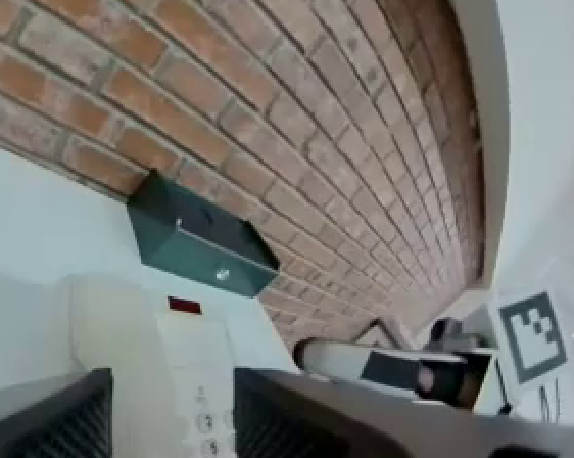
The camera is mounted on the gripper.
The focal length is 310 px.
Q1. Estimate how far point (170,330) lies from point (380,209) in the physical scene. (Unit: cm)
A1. Straight line: 81.1 cm.

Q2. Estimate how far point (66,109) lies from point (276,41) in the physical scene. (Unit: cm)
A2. Straight line: 32.7 cm.

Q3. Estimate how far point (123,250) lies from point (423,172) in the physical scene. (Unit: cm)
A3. Straight line: 87.5 cm.

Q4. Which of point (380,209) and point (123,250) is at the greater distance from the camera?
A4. It's point (380,209).

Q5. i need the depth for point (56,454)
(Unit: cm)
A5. The camera is 5.1 cm from point (56,454).

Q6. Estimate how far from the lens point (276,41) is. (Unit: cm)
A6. Looks like 44.0 cm.

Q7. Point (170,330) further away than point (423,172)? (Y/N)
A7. N

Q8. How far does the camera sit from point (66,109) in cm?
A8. 31.5 cm or so.

